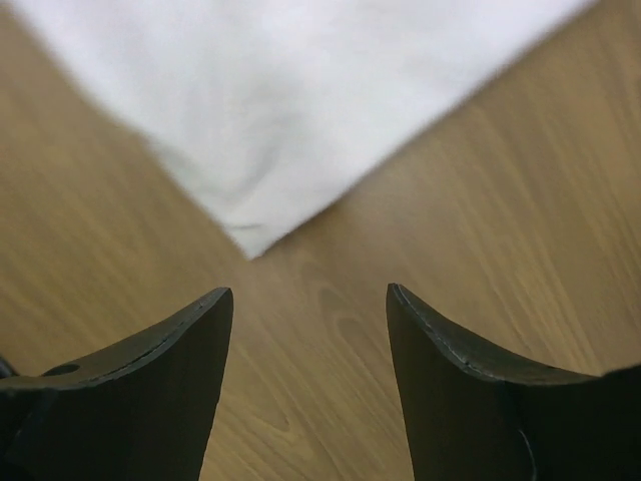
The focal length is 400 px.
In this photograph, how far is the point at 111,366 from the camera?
7.6 centimetres

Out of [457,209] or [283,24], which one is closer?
[283,24]

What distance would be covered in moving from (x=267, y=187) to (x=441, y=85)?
107mm

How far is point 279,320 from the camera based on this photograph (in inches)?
9.51

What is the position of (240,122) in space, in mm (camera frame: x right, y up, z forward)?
(-43, 64, 209)

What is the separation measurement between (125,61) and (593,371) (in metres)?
0.340

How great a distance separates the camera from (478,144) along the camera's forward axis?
21.9cm

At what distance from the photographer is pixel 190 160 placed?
21.3 cm

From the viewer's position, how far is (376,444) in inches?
10.67

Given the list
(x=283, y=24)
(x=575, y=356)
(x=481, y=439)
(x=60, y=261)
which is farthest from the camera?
(x=575, y=356)

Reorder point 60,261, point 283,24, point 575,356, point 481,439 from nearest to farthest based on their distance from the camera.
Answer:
1. point 481,439
2. point 283,24
3. point 60,261
4. point 575,356

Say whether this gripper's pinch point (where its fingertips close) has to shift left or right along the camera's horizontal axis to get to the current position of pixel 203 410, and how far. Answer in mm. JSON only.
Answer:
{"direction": "left", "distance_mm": 29}

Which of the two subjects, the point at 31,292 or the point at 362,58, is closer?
the point at 362,58

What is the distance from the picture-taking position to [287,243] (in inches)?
9.00

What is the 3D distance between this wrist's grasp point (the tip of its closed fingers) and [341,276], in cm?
8.8

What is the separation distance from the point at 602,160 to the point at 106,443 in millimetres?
266

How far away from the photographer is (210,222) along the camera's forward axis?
22.3 cm

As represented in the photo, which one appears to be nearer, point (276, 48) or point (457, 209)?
point (276, 48)

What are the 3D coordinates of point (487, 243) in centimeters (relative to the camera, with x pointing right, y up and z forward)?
(9.8, 0.0, 23.5)

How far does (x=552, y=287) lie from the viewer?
24.5cm

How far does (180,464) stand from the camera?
0.094 metres

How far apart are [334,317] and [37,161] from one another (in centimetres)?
18.6

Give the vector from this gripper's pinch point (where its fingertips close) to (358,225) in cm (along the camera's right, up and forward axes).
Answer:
(2.6, 2.9, 7.9)

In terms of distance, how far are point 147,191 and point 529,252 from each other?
225mm

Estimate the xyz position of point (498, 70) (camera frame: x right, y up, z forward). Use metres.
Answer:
(0.093, 0.092, 0.208)

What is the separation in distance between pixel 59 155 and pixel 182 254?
0.269 ft

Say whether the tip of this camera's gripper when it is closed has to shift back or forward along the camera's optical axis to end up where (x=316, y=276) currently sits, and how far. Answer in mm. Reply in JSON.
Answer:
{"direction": "forward", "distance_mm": 86}
